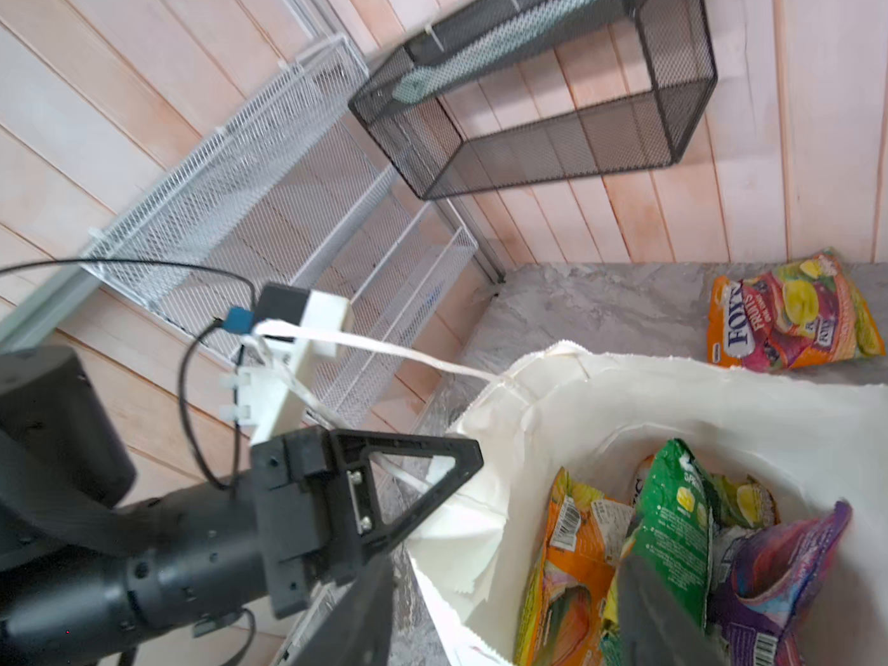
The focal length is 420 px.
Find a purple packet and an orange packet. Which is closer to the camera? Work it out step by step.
Purple packet: at (768, 566), depth ≈ 24.6 cm
Orange packet: at (785, 319), depth ≈ 44.0 cm
Compare the depths: 24.6 < 44.0
Closer to the camera: purple packet
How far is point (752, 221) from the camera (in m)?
0.500
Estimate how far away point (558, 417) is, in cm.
29.2
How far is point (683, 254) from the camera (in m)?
0.588
